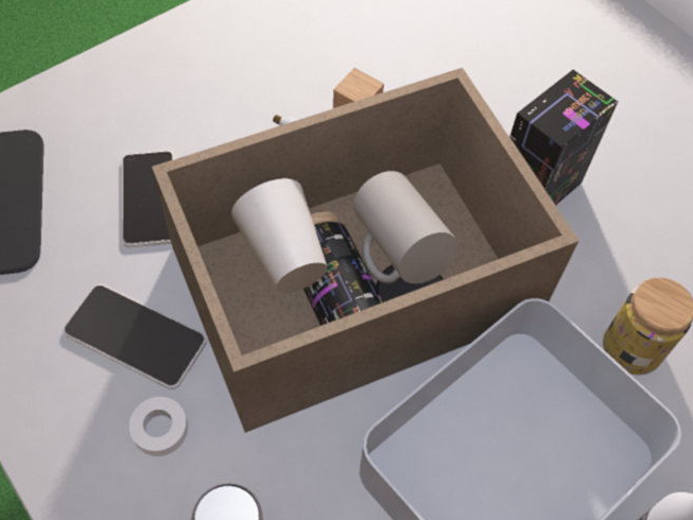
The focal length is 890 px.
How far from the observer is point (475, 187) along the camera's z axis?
1.096 meters

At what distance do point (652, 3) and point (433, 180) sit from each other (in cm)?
48.2

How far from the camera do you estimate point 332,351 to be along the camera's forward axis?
899 mm

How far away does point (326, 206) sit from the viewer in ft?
3.737

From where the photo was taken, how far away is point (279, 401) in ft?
3.120

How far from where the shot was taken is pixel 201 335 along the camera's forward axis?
1.034 metres

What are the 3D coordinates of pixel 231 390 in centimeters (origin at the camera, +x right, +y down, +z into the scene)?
(-12.3, 13.9, 95.1)

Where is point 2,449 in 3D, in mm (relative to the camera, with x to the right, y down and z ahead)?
(-376, 207, 965)

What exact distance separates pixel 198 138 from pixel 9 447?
465 millimetres

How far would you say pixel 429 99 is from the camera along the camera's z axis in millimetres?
1048

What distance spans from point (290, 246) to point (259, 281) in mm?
144

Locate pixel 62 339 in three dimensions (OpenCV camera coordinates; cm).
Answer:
(-33.4, 9.3, 103.5)

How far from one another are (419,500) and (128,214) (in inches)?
19.65

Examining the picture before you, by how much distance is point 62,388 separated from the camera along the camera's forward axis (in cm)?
100.3

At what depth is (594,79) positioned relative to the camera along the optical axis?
1269 millimetres

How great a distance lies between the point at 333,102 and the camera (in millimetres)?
1201

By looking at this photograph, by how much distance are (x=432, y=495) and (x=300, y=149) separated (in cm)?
41.1
